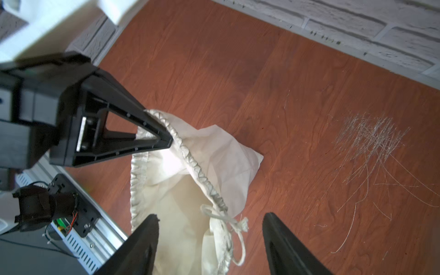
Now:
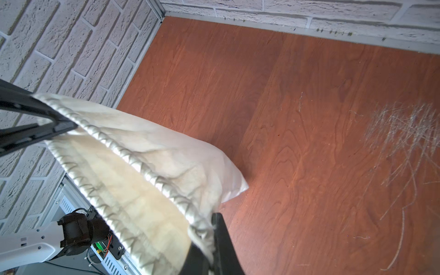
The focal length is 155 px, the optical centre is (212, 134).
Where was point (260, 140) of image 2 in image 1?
[244, 131]
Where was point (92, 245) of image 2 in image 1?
[52, 222]
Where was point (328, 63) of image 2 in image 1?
[316, 67]
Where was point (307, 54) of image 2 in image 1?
[299, 54]
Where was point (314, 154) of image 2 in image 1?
[292, 149]
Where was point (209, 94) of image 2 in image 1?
[199, 77]
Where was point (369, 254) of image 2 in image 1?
[324, 240]
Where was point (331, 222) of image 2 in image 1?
[297, 211]
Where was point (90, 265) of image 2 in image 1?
[49, 242]
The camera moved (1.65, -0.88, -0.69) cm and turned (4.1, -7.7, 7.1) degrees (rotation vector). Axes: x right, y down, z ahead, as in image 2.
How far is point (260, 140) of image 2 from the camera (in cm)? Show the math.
Same point in image 1: (244, 131)
Lens distortion: small
With the camera's turn undone = (244, 131) rotated by (-4.1, 7.7, -7.1) degrees = (266, 137)
Shift in x = 266 - 260 = 6 px, too small to triangulate
Depth by eye ~ 41.1 cm
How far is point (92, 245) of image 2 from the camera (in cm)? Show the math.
Same point in image 1: (52, 222)
Lens distortion: small, but non-square pixels can throw off triangulation
Depth by eye ~ 46.2 cm
